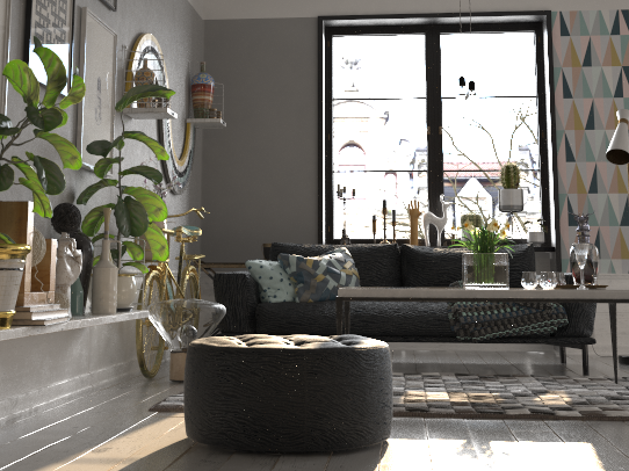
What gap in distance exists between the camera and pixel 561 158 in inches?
312

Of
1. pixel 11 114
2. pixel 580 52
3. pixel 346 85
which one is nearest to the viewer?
pixel 11 114

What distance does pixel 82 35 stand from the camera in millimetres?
5004

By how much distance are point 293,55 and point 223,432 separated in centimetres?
514

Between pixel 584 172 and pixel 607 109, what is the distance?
0.52 meters

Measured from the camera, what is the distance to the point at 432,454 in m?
3.45

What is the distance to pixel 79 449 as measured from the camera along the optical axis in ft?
11.4

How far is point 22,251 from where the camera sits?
3395 millimetres

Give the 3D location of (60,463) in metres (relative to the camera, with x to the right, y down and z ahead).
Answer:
(-0.78, 0.69, 3.23)

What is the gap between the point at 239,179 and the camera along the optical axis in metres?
8.11

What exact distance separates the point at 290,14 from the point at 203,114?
3.94ft

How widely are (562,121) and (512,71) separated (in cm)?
3176

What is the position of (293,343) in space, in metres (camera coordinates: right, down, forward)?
(-0.08, 0.37, 3.61)

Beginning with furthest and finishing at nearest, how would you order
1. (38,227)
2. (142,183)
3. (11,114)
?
(142,183) → (38,227) → (11,114)

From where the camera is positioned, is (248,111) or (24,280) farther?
(248,111)

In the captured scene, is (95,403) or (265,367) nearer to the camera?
(265,367)

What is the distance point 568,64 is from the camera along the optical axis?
26.1 feet

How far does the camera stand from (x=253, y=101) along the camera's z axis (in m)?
8.13

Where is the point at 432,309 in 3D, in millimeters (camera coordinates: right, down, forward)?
(709, 436, 6341)

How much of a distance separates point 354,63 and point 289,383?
120 feet

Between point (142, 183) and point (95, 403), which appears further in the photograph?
point (142, 183)

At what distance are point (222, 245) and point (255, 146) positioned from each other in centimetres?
82

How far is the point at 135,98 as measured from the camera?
510 centimetres
